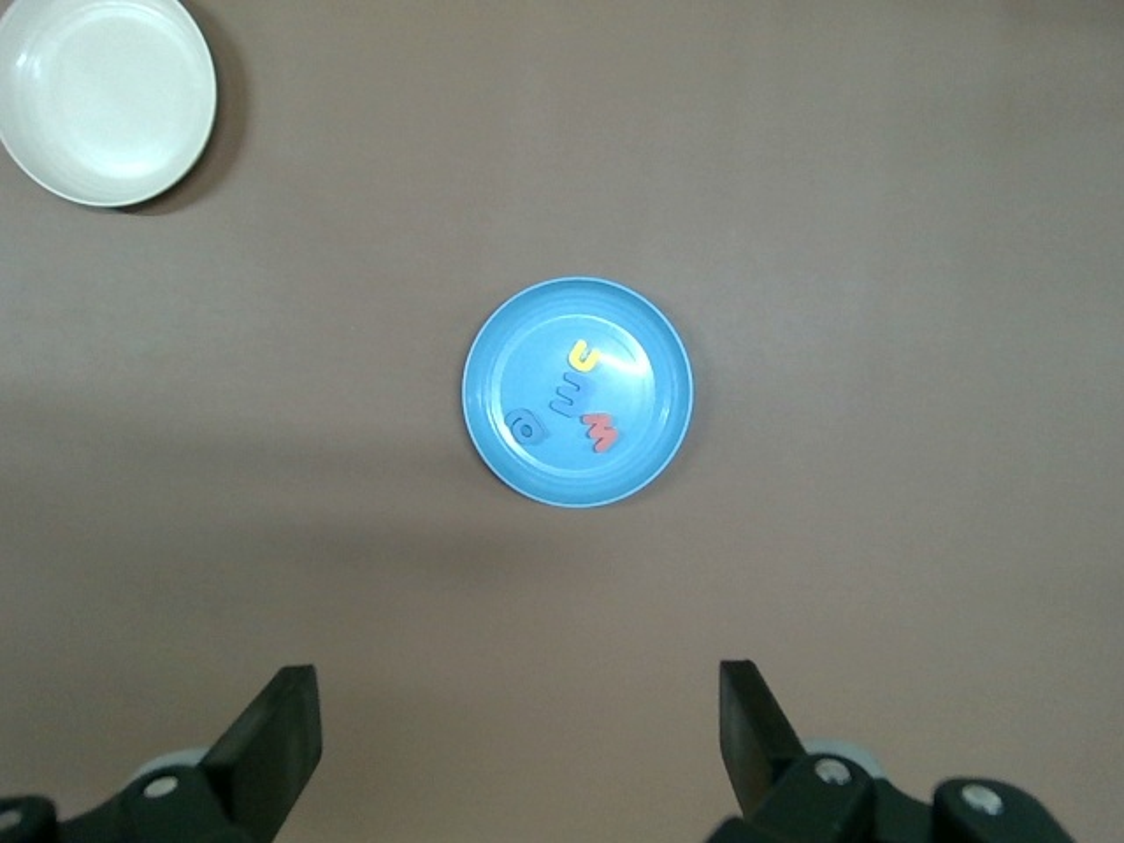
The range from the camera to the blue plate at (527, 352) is 60cm.
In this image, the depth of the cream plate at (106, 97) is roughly 59cm.
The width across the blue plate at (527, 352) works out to 20cm.
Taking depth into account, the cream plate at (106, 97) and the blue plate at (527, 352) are 43cm apart.
